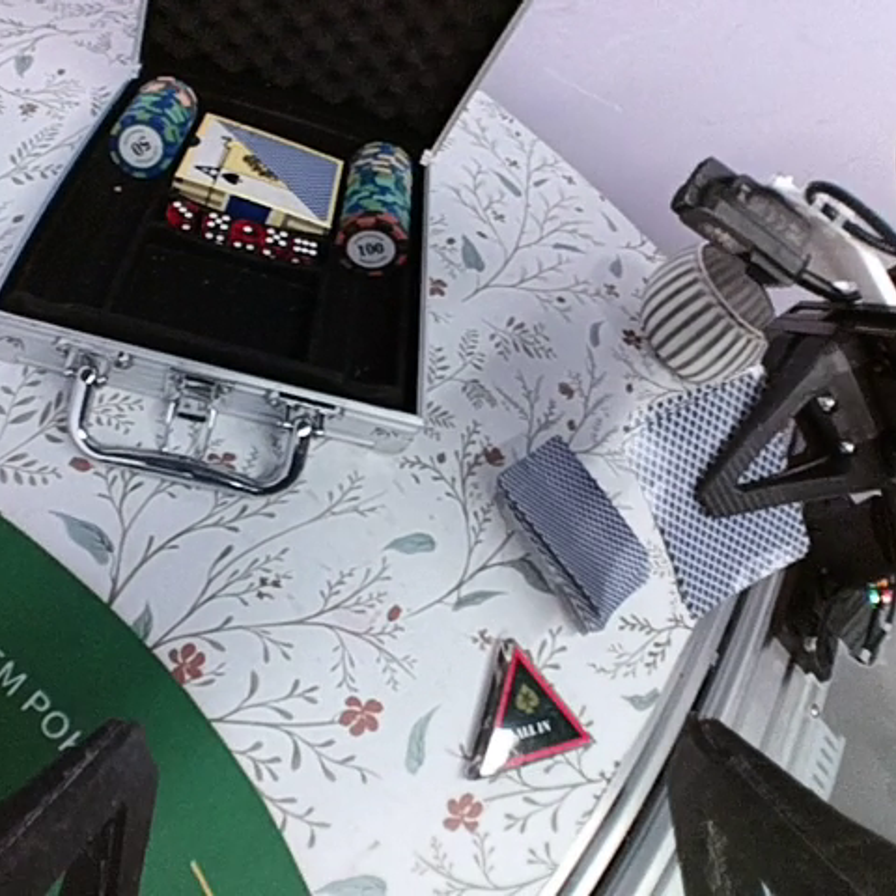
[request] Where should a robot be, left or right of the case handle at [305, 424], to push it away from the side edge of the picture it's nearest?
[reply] left
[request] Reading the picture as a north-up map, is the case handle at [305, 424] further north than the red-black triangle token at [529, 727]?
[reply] yes
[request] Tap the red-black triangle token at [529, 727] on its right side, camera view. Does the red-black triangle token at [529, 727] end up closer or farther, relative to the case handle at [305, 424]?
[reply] closer
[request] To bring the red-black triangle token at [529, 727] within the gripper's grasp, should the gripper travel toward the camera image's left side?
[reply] no
